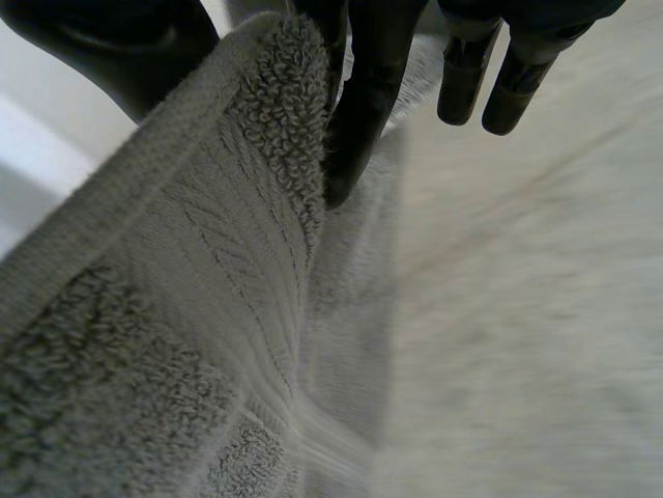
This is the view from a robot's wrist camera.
### Camera-wise, the spot at pixel (563, 389) or the spot at pixel (564, 186), which is closer?
The closer one is the spot at pixel (563, 389).

### Please tell me the depth of the spot at pixel (342, 449) as seen from the camera.
About 55.8 cm.

### I want to know how far the spot at pixel (522, 347) is from the camera.
It's about 54.9 cm away.

### How far is the spot at pixel (330, 337) from where the picture was taken?
The camera is 62.8 cm from the spot at pixel (330, 337).

### does the spot at pixel (606, 157) sit further than 100 cm away from the lens
Nope.

### what is distance of the spot at pixel (543, 136) to the camera
I'd say 66.8 cm.

### How far is the spot at pixel (522, 347) located from the spot at pixel (606, 157)?
It's about 32.8 cm.

